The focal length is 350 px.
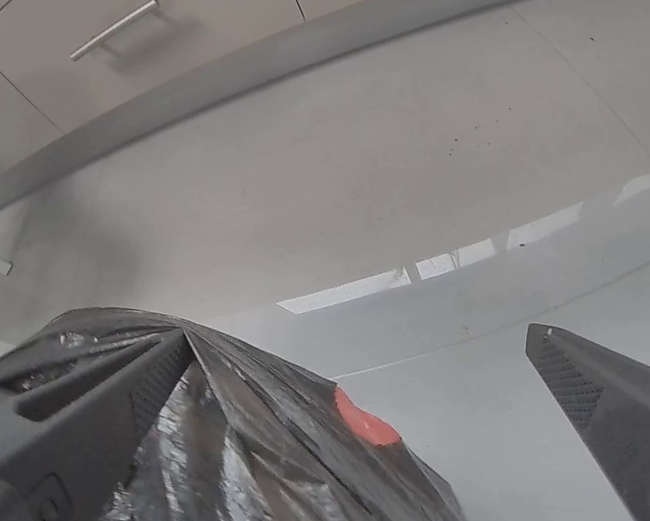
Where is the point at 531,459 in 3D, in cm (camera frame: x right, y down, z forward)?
(16.0, 17.3, 25.7)

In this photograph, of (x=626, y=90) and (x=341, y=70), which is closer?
(x=626, y=90)

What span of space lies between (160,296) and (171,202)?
0.485 feet

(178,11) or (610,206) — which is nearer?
(610,206)

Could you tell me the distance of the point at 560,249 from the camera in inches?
11.85

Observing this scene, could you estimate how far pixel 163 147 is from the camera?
1.912 feet

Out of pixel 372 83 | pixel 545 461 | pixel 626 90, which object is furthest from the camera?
pixel 372 83

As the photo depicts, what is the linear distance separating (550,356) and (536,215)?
0.29 metres

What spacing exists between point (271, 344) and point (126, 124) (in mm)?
503

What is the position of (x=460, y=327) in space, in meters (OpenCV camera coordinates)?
(0.120, 0.065, 0.315)

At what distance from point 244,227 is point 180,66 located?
0.26 meters

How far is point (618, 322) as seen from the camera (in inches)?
10.24

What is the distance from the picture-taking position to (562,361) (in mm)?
80

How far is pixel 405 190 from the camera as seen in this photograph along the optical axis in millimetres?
384

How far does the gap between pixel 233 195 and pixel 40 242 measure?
46.9 centimetres

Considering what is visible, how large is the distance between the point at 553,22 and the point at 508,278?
16.52 inches

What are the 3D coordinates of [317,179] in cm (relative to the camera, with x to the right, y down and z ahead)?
(-1.0, -10.0, 43.4)

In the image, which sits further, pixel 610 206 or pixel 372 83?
pixel 372 83

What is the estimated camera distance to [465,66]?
16.51 inches

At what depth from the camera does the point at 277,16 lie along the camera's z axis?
1.286 feet

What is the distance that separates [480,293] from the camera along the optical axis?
31.8cm

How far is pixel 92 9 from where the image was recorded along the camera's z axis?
1.101 feet

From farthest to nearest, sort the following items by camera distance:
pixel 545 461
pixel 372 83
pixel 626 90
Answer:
pixel 372 83 > pixel 626 90 > pixel 545 461
